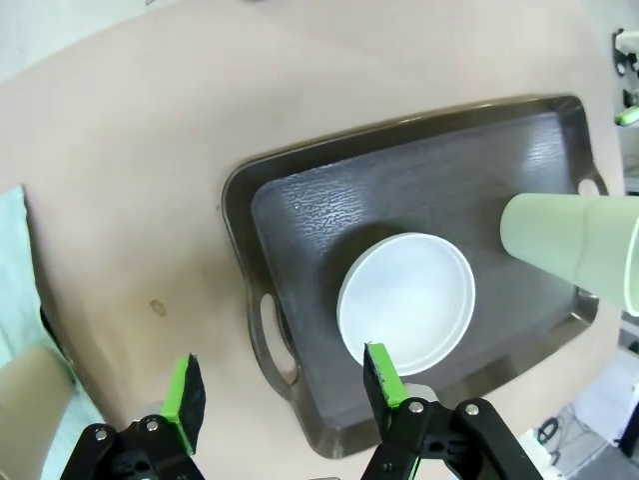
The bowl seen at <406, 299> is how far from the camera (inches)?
Roughly 12.2 inches.
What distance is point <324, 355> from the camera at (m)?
It's about 0.316 meters away.
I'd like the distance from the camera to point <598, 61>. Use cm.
Maybe 32.6 centimeters.
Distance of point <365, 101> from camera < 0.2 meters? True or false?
false
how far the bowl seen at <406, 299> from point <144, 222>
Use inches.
Roughly 9.1 inches.
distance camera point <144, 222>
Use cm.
About 26.9 centimeters.
